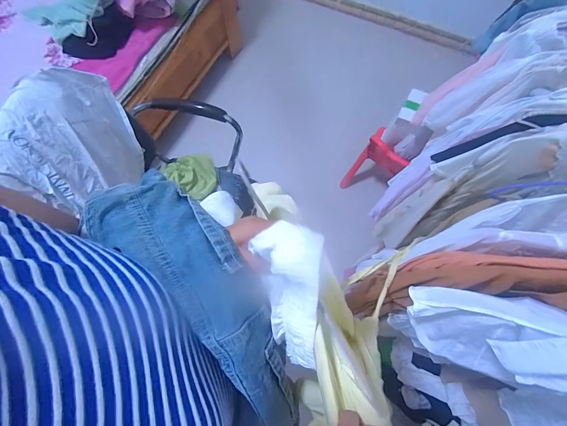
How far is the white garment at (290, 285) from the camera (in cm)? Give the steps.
Endpoints: (302, 225), (293, 364)
Actual span ≈ 14.1 cm
Span in pixels = sqrt((302 - 293)^2 + (364 - 225)^2) = 139 px
Focal length ≈ 290 px
Distance from the camera = focal length * actual span / span in pixels = 290 * 14.1 / 139 = 29.4 cm
